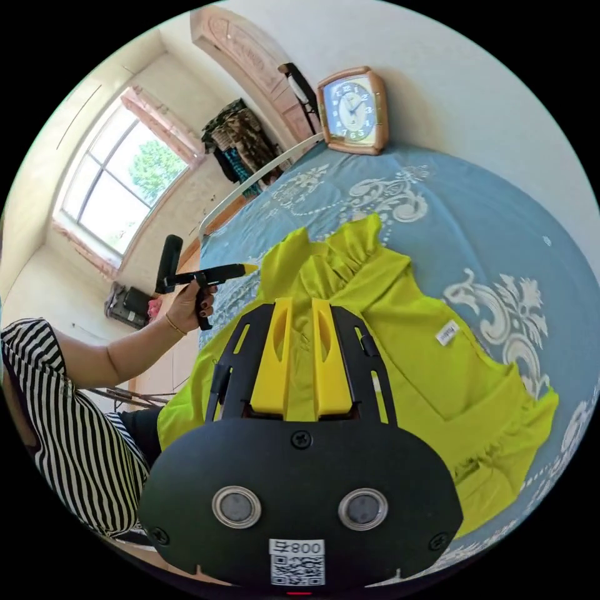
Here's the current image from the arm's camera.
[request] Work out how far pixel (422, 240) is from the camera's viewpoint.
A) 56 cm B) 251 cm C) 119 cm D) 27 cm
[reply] D) 27 cm
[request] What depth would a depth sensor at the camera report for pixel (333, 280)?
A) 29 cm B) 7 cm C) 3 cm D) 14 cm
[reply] A) 29 cm
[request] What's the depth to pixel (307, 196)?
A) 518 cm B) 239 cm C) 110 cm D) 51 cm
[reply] D) 51 cm
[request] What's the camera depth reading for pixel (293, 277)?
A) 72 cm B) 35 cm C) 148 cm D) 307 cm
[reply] B) 35 cm
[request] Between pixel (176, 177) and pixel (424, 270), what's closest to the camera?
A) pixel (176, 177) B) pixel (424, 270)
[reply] B) pixel (424, 270)
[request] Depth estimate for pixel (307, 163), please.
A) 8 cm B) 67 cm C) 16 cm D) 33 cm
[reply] B) 67 cm
